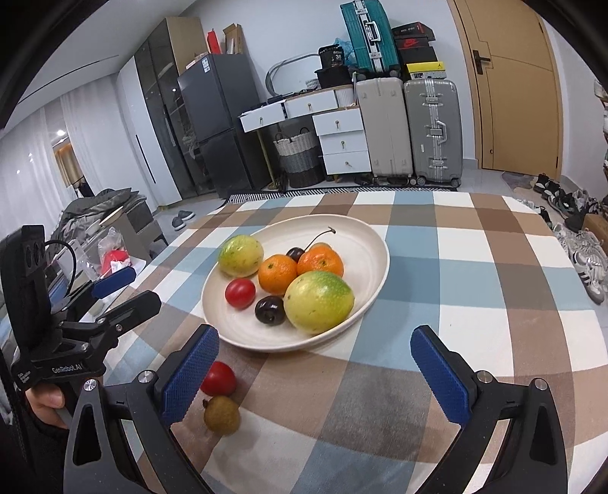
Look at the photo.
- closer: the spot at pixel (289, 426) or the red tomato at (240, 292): spot at pixel (289, 426)
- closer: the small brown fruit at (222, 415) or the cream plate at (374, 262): small brown fruit
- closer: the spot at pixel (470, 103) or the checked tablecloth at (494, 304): checked tablecloth at (494, 304)
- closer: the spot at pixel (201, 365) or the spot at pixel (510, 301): spot at pixel (201, 365)
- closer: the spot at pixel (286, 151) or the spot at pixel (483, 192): spot at pixel (483, 192)
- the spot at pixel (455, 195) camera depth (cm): 32.3
